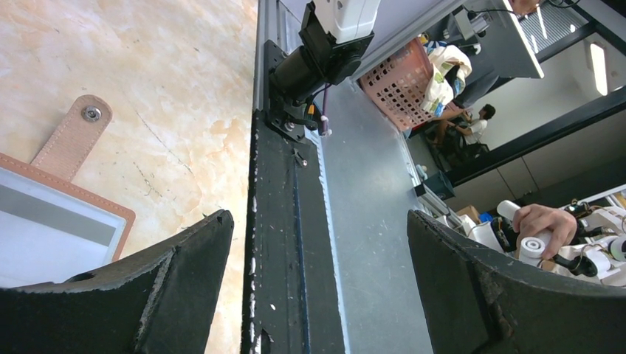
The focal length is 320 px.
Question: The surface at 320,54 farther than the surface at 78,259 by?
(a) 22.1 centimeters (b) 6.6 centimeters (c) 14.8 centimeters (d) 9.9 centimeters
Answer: (a)

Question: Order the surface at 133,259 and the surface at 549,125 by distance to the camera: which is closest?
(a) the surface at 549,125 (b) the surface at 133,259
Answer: (b)

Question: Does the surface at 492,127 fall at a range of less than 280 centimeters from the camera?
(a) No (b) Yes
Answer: (a)

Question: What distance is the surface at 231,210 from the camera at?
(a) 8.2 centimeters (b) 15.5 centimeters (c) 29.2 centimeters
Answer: (c)

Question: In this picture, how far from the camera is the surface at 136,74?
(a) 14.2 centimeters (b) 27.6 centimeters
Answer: (b)

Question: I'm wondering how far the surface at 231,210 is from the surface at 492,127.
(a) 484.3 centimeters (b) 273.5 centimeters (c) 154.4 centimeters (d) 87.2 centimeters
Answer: (a)

